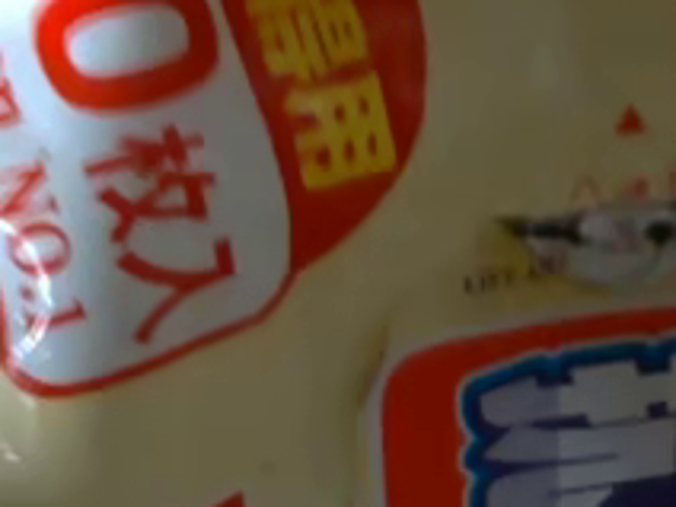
Operator: So is point [307, 441] further from the camera than 5 centimetres, would you say? Return a boolean.
Robot: true
Operator: Tell me how far into the scene point [610, 256] sits, measured from the camera. Measure in cm. Roughly is fine. Write numbers in words.
Robot: nine centimetres
Operator: What's the distance between point [17, 176] and point [610, 256], in cm? Roughly is fine. Write numbers in words.
Robot: five centimetres
Operator: distance from camera to point [234, 71], in cm? Roughly is fine. Write numbers in words.
Robot: seven centimetres
Operator: Estimate, in the real 3D scene, the distance from point [307, 441] to point [432, 387]. Measure in cm. Roughly is fine. Write numbers in words.
Robot: one centimetre
Operator: Please compute the straight-line distance between point [518, 451] and point [234, 71]. Measure in cm. Roughly is fine. Write numbers in words.
Robot: four centimetres
Operator: distance camera point [432, 387]
Measure in cm. Roughly is fine. Write numbers in words.
Robot: nine centimetres
